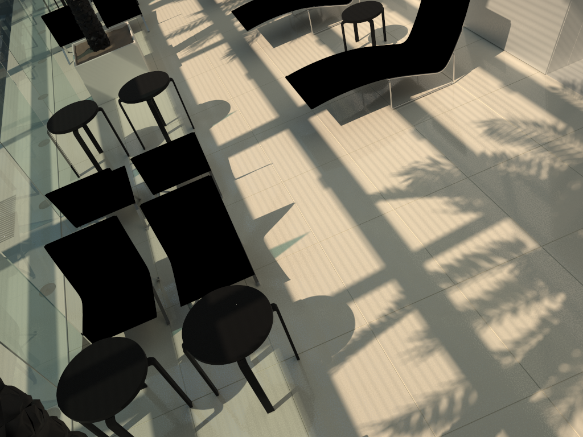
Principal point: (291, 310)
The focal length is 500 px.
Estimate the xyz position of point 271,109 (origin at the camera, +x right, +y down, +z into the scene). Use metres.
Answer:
(-0.26, -2.70, 6.67)

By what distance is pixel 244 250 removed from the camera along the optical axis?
187 inches

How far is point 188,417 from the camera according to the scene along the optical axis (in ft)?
13.3

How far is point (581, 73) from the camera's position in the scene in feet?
18.3

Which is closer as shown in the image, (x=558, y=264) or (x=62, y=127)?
(x=558, y=264)

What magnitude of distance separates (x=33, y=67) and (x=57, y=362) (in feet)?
18.7

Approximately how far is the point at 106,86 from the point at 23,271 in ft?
14.8

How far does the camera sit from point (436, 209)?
15.8 ft

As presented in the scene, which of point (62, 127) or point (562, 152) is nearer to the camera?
point (562, 152)

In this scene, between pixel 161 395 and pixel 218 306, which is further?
pixel 161 395

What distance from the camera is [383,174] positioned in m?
5.32

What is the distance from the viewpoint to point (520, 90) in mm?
5638

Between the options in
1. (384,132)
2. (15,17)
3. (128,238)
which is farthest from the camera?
(15,17)

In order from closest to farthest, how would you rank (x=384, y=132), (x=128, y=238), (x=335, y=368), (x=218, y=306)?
(x=218, y=306), (x=335, y=368), (x=128, y=238), (x=384, y=132)

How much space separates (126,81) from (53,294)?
14.7 ft

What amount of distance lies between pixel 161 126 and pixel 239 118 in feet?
3.47

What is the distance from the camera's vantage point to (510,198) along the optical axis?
468 cm

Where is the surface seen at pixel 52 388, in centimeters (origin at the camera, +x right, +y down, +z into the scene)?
(-203, 66, 422)

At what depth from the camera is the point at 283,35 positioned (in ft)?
26.1

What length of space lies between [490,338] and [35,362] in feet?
11.9

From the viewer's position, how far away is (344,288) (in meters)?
4.50

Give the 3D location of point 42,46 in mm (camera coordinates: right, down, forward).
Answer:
(-3686, -3916, 7362)

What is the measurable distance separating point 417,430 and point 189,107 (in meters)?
5.82
